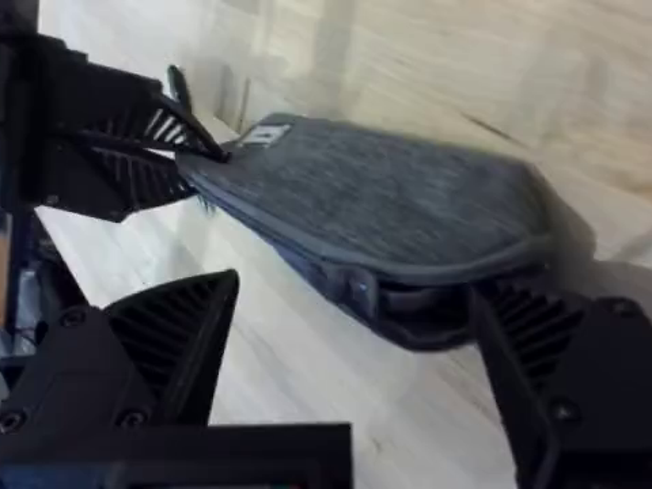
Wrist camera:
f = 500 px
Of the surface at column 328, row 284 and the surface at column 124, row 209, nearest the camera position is the surface at column 328, row 284.
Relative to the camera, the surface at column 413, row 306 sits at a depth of 0.192 m.
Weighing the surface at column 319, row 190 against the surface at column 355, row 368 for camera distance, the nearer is the surface at column 319, row 190.
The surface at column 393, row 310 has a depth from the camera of 0.195 m.
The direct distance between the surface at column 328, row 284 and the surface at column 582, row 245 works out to 0.116 m.
